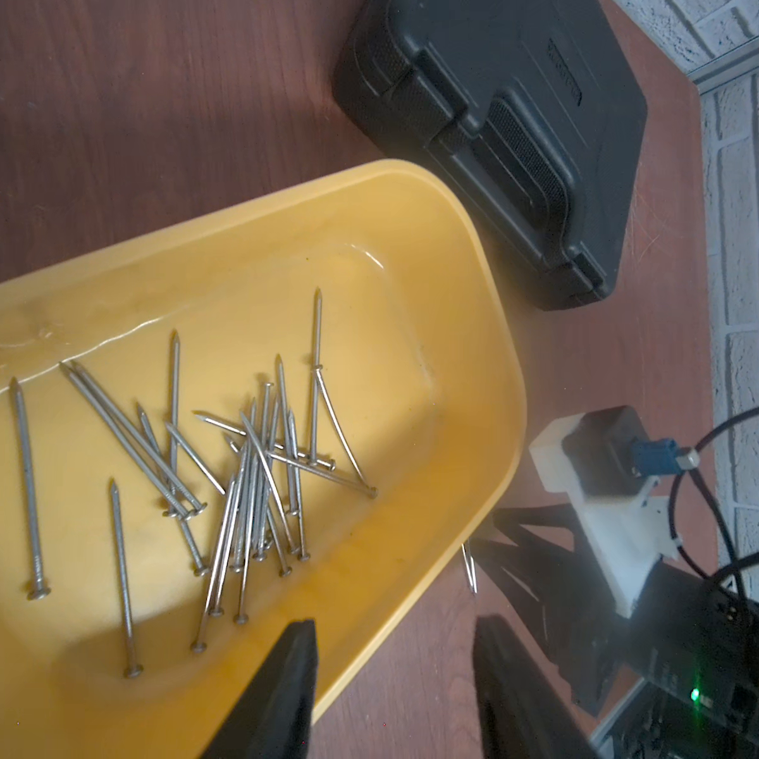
Query: The black case at (494,90): lateral and vertical shift needed to align the TCP (cm)?
Result: 5.3 centimeters to the right / 12.0 centimeters up
Query: Which way is the nail at (39,589) from the fingertips, left or right, and how far (cm)?
Result: 13.4 centimeters to the left
Query: The black case at (494,90) — how far ahead of the fingertips along the approach axis (cm)?
Result: 21.3 centimeters
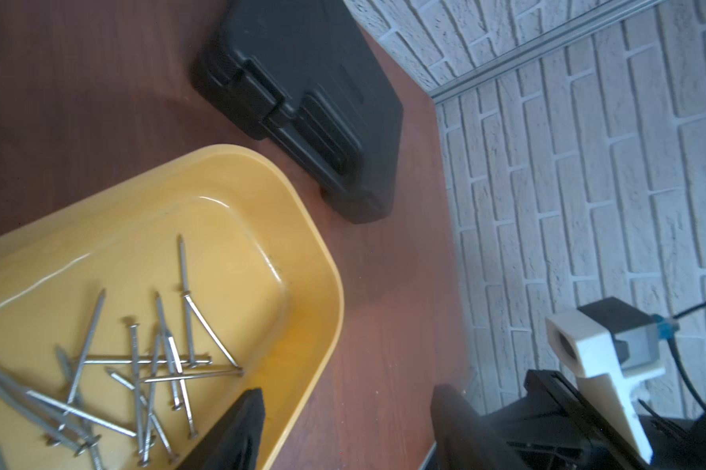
Query: The black plastic case at (286,68): lateral and vertical shift needed to align the TCP (cm)?
Result: 5.0 centimeters to the left / 11.0 centimeters up
Query: The black plastic case at (286,68) — how far ahead of the fingertips along the approach axis (cm)?
Result: 18.3 centimeters
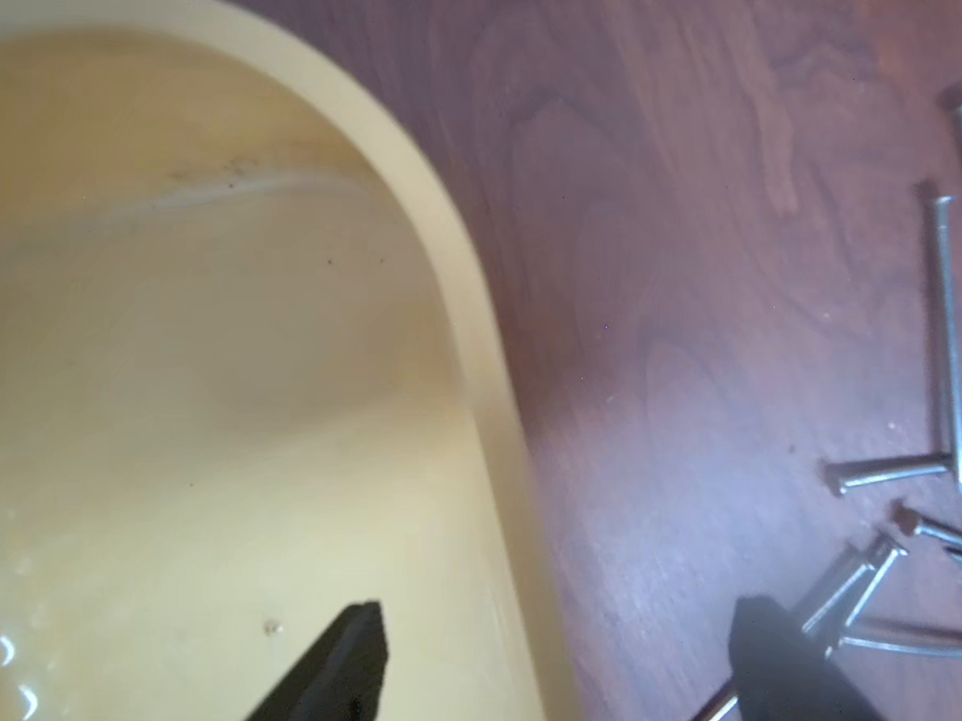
Query: The shallow yellow plastic storage box at (157,408): lateral and vertical shift needed to align the TCP (cm)?
Result: 10.5 centimeters to the left / 0.4 centimeters up
Query: The shallow yellow plastic storage box at (157,408) — how far ahead of the fingertips along the approach axis (cm)?
Result: 5.2 centimeters
